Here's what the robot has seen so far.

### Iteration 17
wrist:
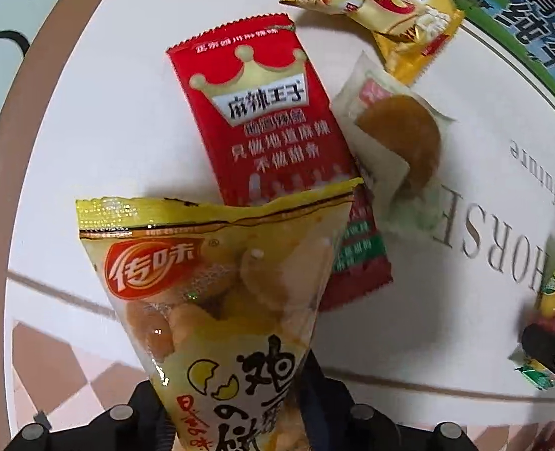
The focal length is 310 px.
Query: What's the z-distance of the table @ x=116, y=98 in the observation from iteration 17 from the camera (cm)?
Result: 11.0 centimeters

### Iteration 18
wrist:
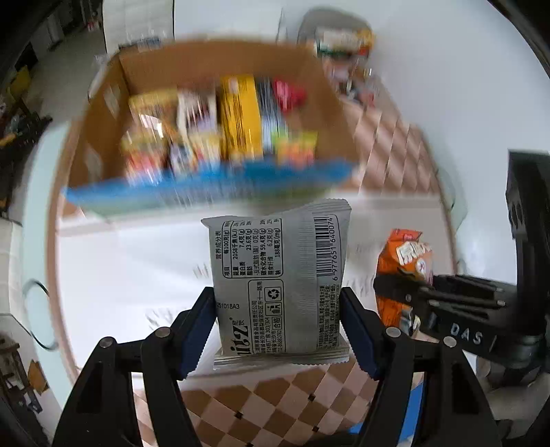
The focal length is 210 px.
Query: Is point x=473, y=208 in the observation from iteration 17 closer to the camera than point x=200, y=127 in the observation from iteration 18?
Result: yes
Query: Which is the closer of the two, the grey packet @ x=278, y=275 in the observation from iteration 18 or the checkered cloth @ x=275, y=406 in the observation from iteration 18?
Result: the grey packet

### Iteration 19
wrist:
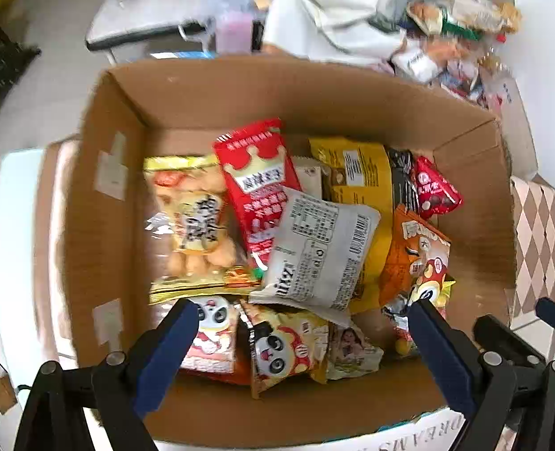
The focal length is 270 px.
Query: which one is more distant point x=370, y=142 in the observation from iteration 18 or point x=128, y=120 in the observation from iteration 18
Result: point x=370, y=142 in the observation from iteration 18
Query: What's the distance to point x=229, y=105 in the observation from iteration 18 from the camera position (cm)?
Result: 27.7 centimeters
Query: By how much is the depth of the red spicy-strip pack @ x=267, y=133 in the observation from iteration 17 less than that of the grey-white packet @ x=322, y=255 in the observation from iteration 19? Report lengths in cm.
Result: 7.8 centimeters
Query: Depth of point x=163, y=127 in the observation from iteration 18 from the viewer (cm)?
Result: 25.4 centimeters
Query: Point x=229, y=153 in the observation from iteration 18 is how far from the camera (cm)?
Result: 27.4 centimeters
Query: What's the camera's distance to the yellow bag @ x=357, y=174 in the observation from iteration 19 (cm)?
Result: 22.5 centimeters
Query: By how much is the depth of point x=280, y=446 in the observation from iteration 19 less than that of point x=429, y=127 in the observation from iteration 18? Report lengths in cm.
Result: 44.1 centimeters
